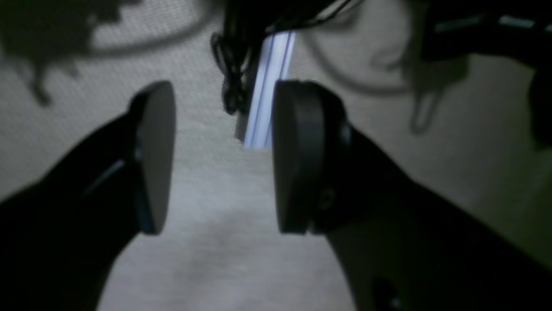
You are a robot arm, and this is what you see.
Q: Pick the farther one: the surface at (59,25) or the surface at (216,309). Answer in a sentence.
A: Between the surface at (59,25) and the surface at (216,309), the one lying at greater depth is the surface at (216,309).
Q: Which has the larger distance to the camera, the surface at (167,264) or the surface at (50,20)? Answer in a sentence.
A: Between the surface at (167,264) and the surface at (50,20), the more distant from the lens is the surface at (167,264).
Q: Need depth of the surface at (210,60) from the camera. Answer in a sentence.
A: Along the camera's viewing axis, the surface at (210,60) is 25.8 in out.
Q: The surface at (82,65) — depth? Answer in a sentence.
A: The surface at (82,65) sits 23.4 in from the camera.
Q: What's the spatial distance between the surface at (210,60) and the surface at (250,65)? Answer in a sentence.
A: A straight line from the surface at (210,60) to the surface at (250,65) would be 3.0 in long.
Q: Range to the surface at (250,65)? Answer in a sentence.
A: From where the picture was taken, the surface at (250,65) is about 26.5 in away.
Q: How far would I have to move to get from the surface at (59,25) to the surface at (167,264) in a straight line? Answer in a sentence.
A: The vector from the surface at (59,25) to the surface at (167,264) has a length of 23.1 in.
